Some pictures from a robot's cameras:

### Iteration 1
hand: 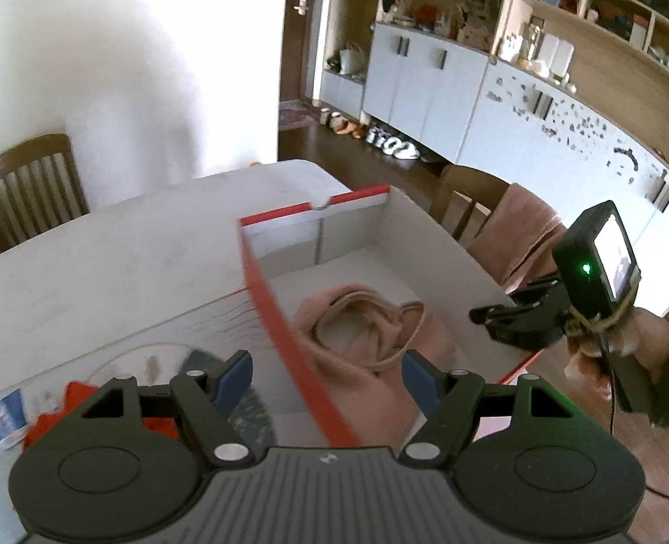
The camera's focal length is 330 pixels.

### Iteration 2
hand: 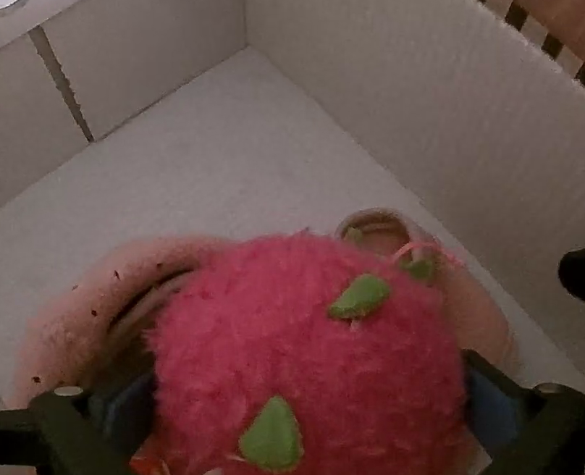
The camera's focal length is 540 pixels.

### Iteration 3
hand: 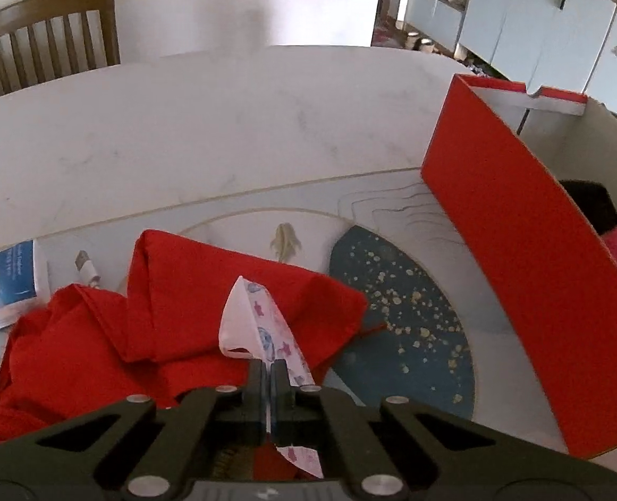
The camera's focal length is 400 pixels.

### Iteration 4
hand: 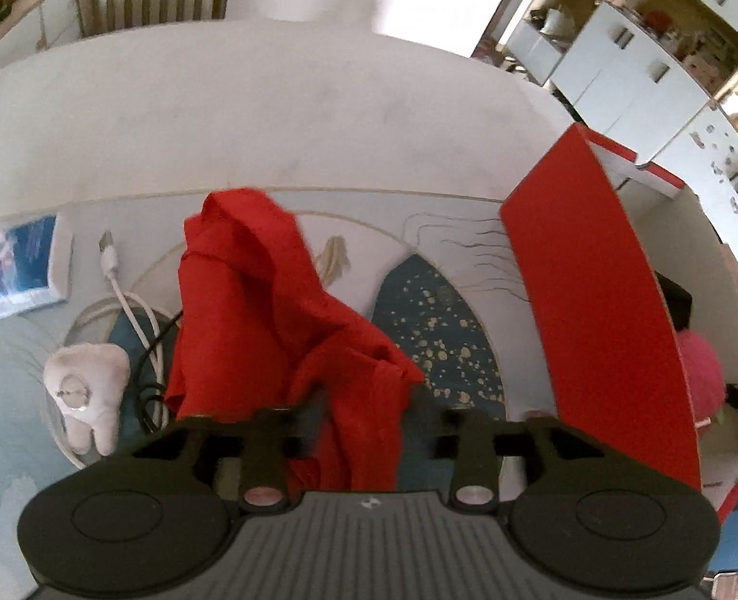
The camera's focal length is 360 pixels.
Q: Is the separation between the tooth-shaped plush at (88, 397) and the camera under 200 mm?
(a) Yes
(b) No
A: a
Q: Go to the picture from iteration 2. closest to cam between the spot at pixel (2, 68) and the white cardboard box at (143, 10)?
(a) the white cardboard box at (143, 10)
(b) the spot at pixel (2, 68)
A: b
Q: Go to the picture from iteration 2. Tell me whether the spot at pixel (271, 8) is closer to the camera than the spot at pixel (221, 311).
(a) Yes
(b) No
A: b
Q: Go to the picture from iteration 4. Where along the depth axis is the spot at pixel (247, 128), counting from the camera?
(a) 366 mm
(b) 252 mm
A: b
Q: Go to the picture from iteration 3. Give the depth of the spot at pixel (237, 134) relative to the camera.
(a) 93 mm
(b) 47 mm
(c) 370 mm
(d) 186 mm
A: c
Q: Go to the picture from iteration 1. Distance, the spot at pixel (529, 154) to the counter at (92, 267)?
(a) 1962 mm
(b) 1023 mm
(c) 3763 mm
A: a
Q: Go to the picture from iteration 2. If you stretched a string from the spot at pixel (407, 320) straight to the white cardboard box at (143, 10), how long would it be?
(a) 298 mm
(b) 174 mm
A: b
